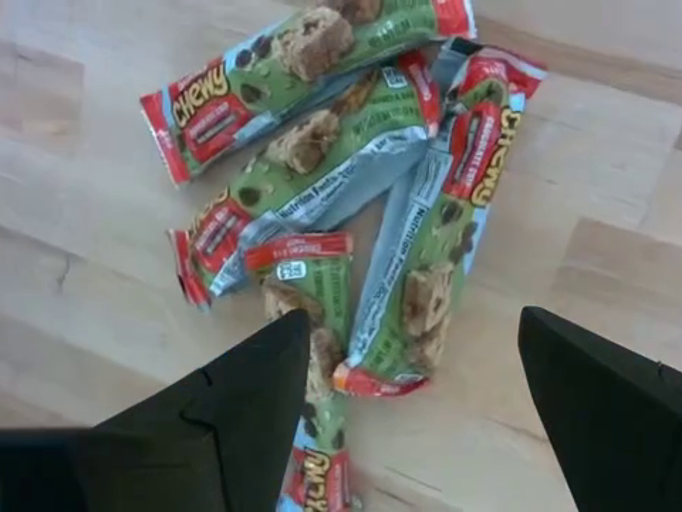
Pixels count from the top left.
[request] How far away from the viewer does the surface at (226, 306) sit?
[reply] around 212 mm
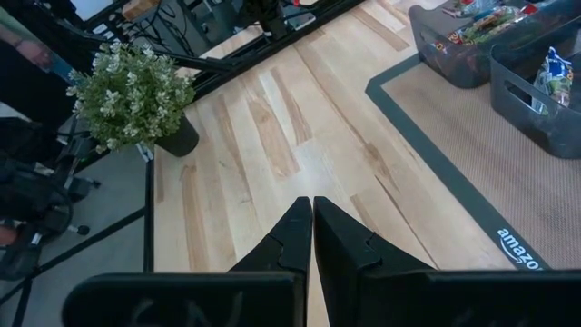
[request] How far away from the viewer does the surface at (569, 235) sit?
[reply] around 279 mm
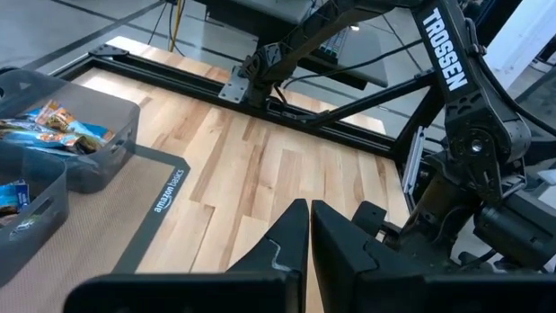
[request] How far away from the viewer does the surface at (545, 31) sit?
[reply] around 3069 mm
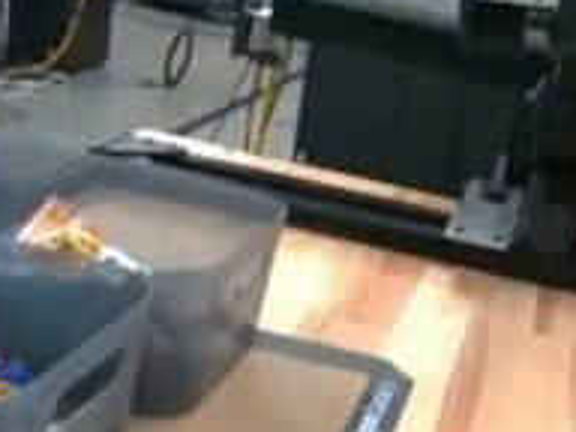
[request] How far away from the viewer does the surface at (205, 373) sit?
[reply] around 451 mm
